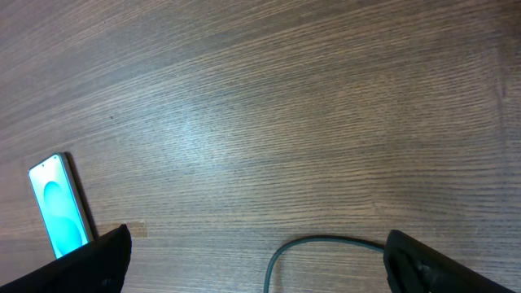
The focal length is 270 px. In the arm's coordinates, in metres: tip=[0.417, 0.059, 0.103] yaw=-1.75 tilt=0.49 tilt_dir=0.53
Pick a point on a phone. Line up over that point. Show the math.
Phone: at (66, 222)
Going straight down, the gripper lands at: (307, 183)
Offset right in the picture ≈ -0.272 m
Offset up in the picture ≈ -0.066 m
Picture right, in the arm's axes = (cos(yaw), sin(yaw)) = (cos(-1.75), sin(-1.75)) = (-0.178, -0.984)
Picture up, in the arm's axes = (-sin(yaw), cos(yaw)) = (0.984, -0.178)
Move = offset right × picture right + offset up × picture up = -0.272 × (-0.178, -0.984) + (-0.066) × (0.984, -0.178) = (-0.017, 0.279) m
New position = tip + move = (0.417, 0.059) + (-0.017, 0.279) = (0.400, 0.338) m
Length of the move = √((-0.017)² + 0.279²) = 0.280 m
Lined up before the move (within 0.02 m)? 0.280 ≥ 0.02, so no
